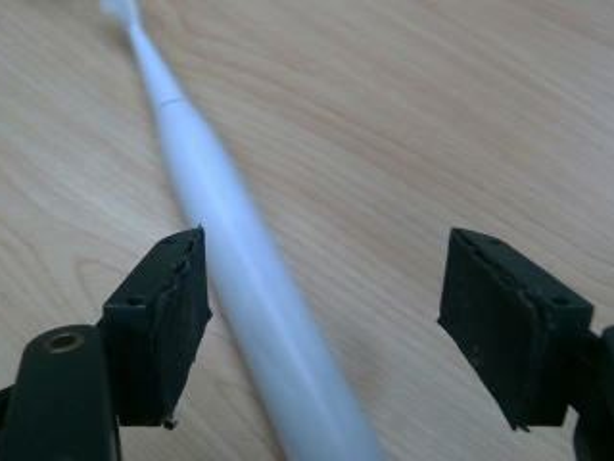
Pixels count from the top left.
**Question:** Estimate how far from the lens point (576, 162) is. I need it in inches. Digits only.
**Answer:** 8

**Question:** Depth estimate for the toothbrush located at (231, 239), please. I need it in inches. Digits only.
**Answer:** 6

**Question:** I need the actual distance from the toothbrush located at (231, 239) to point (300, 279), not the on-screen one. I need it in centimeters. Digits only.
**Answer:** 3

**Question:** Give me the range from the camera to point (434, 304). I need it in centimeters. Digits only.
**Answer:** 16

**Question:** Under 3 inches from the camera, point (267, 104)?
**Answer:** nope

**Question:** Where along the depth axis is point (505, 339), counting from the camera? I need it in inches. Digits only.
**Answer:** 3

